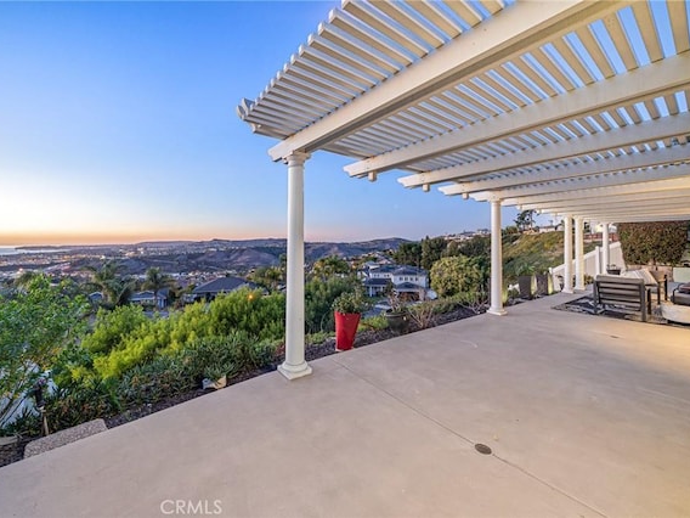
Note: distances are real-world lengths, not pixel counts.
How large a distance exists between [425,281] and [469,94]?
8037 mm

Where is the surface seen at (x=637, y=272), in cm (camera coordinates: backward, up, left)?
(-793, -37, -771)

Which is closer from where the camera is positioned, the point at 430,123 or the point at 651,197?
the point at 430,123

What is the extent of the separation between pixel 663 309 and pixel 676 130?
4.91 m

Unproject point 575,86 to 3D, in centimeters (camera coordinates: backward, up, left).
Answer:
(-266, 154, -205)

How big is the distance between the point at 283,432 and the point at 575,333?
5510mm

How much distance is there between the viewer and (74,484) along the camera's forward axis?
1.85 m

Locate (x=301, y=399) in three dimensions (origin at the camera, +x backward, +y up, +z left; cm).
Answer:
(-299, -147, 46)

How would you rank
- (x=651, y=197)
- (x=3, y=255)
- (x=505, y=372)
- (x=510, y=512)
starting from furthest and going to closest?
(x=651, y=197) → (x=3, y=255) → (x=505, y=372) → (x=510, y=512)

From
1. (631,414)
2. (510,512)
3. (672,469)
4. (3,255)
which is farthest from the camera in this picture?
(3,255)

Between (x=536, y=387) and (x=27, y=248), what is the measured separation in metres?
9.07

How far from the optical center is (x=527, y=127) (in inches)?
118

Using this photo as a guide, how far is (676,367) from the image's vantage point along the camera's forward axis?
3.90 meters

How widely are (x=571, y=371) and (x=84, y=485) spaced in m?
4.95

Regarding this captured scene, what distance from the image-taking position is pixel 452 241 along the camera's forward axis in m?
18.9

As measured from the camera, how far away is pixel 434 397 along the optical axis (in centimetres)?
308

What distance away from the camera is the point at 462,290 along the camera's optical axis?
27.1 feet

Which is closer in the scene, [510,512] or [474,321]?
[510,512]

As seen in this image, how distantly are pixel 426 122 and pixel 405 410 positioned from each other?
3.11 meters

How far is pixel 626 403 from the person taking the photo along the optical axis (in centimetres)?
299

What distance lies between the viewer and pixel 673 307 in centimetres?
590

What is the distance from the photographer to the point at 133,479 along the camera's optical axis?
1.90 m
